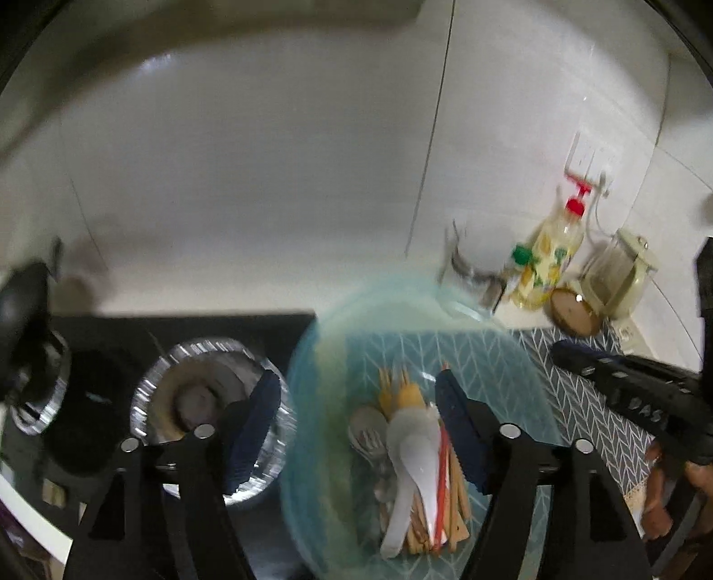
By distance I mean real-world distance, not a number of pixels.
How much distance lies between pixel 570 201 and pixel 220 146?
55.0 cm

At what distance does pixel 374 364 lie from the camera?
0.36 metres

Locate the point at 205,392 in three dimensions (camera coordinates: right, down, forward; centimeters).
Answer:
(-17.7, 11.8, 27.4)

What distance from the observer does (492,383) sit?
1.171 feet

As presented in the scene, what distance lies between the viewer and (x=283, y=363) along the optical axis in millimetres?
354

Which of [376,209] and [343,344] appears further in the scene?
[376,209]

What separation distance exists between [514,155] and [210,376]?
1.770 feet

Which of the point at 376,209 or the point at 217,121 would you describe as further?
the point at 376,209

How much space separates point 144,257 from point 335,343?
39.2 centimetres

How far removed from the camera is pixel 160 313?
0.39m

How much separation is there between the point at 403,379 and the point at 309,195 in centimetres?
28.5

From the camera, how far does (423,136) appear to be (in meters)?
0.34

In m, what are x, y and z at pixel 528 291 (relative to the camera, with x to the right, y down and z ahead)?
(0.325, -0.001, 0.455)

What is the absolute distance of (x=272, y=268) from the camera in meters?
0.46

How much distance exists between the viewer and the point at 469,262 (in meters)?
0.39

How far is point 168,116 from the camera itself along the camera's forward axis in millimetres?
264

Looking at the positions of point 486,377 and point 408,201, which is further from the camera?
point 408,201
